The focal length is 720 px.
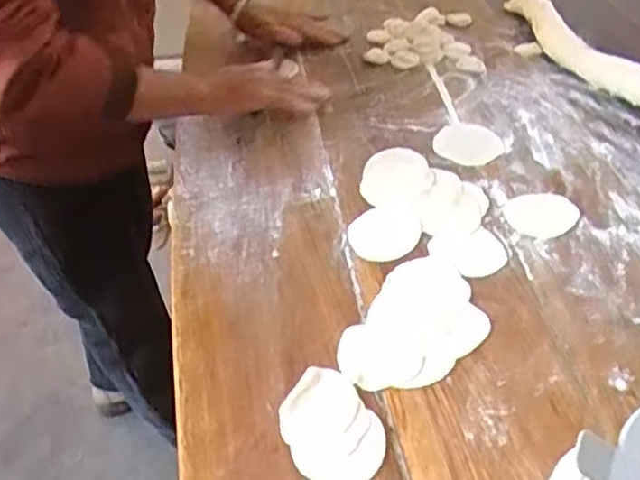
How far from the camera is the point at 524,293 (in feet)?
2.188

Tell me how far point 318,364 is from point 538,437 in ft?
0.613

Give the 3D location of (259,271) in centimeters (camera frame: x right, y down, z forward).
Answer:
(-6.0, 3.1, 71.5)

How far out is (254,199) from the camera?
0.797m

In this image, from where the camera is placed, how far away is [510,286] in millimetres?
674

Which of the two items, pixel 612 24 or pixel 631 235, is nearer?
pixel 631 235

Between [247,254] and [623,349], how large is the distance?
0.361 meters

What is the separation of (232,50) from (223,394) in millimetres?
652

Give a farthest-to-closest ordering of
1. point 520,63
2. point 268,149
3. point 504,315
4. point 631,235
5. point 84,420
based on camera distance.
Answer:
point 84,420, point 520,63, point 268,149, point 631,235, point 504,315

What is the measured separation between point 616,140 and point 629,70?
0.127 m

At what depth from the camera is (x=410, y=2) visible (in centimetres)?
119.5

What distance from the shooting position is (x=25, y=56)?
77.3 centimetres

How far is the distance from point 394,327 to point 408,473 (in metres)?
0.139

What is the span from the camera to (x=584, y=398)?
0.576 metres

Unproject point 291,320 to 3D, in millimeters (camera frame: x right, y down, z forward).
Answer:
(-26, 74, 657)

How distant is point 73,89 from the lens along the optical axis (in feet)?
2.634

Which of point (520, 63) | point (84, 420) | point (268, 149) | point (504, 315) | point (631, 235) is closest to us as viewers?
point (504, 315)

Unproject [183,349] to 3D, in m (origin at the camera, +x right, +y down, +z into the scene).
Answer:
(-0.123, 0.099, 0.652)

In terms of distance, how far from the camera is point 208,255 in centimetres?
73.7

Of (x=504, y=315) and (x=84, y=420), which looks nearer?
(x=504, y=315)

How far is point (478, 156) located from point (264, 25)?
1.514 feet

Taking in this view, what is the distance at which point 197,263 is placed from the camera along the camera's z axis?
0.734 m

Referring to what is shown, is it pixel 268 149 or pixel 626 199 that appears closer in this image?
pixel 626 199
